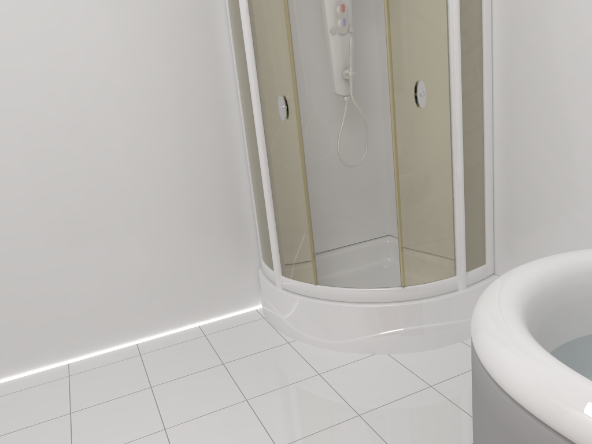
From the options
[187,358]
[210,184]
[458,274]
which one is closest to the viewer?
[458,274]

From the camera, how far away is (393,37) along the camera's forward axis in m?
1.98

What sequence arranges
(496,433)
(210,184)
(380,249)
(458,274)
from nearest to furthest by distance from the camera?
(496,433), (458,274), (210,184), (380,249)

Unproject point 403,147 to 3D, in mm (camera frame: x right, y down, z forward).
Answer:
(437, -305, 2091)

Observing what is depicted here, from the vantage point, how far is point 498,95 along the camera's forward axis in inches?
86.5

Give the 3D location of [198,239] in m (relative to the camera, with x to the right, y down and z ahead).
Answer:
(-0.52, 0.09, 2.72)

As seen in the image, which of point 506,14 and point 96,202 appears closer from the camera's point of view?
point 506,14

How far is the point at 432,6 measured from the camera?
1984mm

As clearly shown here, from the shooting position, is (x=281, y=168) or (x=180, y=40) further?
(x=180, y=40)

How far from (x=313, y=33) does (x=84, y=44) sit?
1.15 m

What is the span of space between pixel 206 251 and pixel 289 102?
0.98 metres

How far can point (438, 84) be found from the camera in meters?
2.07

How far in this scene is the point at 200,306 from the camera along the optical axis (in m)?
2.80

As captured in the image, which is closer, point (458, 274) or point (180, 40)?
point (458, 274)

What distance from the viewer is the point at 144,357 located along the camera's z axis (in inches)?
99.6

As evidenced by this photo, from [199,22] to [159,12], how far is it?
0.19 m

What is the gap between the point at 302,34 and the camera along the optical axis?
2.71 m

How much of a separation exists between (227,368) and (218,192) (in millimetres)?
909

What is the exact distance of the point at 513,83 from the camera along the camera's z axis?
2115 mm

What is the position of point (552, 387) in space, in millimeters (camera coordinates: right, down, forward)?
(468, 302, 934)

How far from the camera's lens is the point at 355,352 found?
7.70 ft

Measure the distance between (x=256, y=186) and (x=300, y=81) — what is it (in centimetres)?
63

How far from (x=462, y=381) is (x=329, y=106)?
62.4 inches
